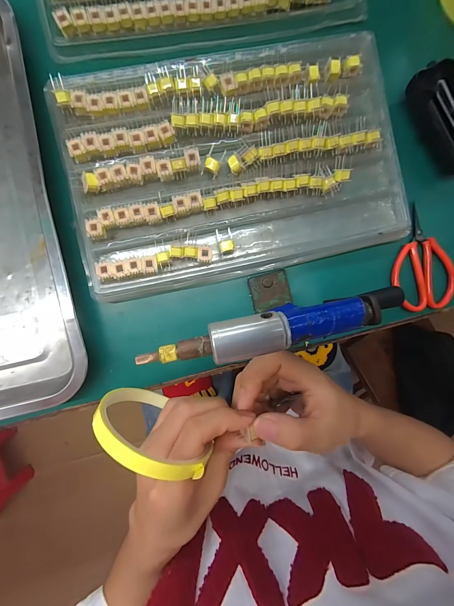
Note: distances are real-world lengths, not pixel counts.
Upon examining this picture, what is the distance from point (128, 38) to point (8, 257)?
9.63 inches

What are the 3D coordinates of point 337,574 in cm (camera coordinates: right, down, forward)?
(8.7, 21.5, 20.5)

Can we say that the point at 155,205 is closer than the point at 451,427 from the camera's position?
Yes

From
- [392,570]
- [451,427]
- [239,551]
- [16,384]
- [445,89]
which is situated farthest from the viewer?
[451,427]

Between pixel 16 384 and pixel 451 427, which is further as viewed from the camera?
pixel 451 427

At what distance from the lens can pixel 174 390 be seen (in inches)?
15.89

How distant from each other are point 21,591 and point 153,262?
7.664ft

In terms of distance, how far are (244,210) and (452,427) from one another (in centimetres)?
65.2

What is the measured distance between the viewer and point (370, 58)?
0.854ft

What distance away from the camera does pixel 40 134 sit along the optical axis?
0.235 m

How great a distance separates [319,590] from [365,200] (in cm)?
34.9

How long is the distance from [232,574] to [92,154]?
0.384 metres

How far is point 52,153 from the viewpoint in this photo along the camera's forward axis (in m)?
0.238

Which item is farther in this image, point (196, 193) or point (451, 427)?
point (451, 427)

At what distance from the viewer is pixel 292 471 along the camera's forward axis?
32.2cm

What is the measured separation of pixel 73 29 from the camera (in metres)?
0.246

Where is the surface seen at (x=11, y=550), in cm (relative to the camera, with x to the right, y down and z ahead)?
(-122.9, 140.9, 148.5)

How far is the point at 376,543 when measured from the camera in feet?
0.711

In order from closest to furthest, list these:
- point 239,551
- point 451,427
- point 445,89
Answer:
point 239,551 < point 445,89 < point 451,427

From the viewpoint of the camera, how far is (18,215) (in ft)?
0.827

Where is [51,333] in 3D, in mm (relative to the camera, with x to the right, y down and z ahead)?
(-170, 30, 253)

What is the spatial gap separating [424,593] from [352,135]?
377 mm

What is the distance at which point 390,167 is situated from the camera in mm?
270
